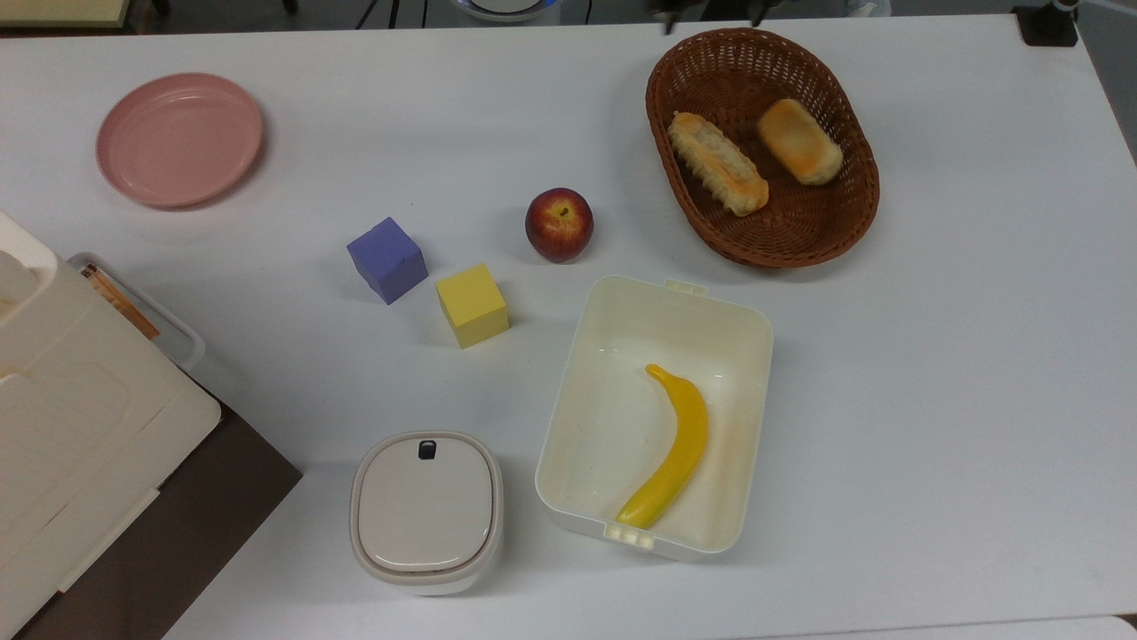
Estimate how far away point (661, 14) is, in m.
0.701
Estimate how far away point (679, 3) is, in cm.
66.9
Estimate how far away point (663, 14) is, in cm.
69.5
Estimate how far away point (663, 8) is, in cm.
68.4
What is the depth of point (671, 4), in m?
0.673
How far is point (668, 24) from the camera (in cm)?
70.4
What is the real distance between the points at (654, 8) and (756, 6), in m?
0.107
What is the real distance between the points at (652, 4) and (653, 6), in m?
0.004
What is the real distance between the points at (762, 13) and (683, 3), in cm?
8.4
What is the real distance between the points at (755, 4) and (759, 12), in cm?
1.0
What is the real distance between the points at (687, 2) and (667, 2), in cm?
2.1
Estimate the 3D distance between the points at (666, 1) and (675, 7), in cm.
0.9
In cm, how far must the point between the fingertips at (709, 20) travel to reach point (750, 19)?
3.8
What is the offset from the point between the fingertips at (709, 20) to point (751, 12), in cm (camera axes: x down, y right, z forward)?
-0.5, 3.8, -0.5
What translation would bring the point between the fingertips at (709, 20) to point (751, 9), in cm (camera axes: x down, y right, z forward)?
-0.9, 3.8, -0.2
